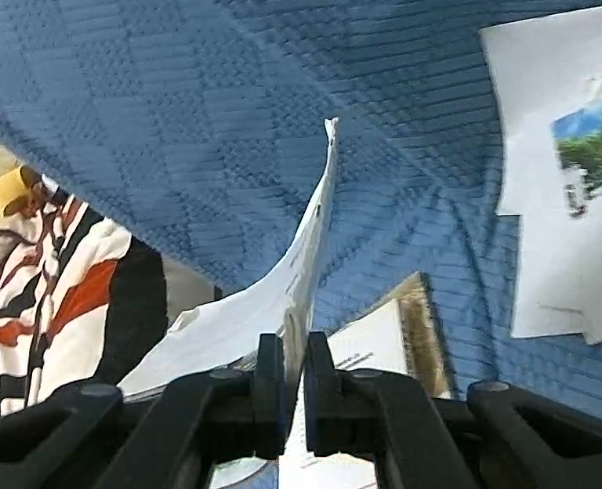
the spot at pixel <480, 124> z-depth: 0.46 m
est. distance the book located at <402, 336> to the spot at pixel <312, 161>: 0.20 m
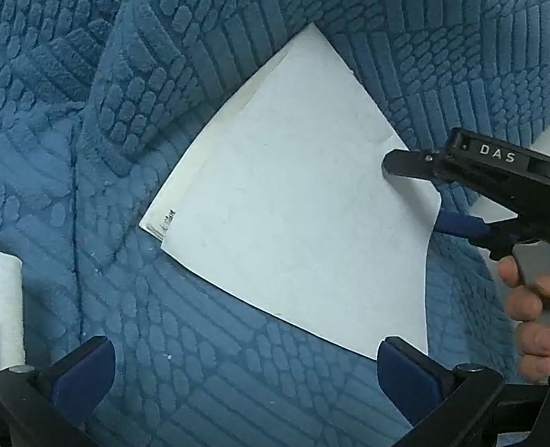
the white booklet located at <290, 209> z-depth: 0.31 m
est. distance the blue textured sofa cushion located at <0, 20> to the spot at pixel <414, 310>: 0.33 m
